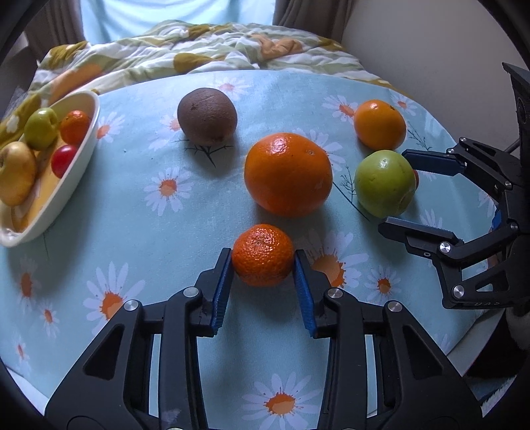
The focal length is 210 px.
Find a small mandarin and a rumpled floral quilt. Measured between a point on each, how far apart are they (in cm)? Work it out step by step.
Small mandarin: pixel (262, 261), depth ≈ 10.0 cm
Rumpled floral quilt: pixel (205, 49), depth ≈ 62.0 cm
Gap in the image plane ≈ 67.9 cm
Depth gap = 62.0 - 10.0 = 52.0 cm
Straight-line distance = √(gap in the image plane² + depth gap²) = √(67.9² + 52.0²) = 85.5 cm
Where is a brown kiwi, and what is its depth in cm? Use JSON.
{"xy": [207, 115], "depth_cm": 14.1}
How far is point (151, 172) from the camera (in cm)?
14.9
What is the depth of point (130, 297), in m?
0.10
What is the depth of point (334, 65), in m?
0.63
